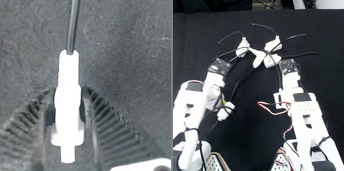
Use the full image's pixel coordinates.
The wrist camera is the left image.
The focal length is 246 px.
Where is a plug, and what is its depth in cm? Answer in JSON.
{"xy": [67, 104], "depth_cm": 11.4}
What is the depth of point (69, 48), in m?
0.11
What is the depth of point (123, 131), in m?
0.10
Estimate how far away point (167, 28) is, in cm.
14.7
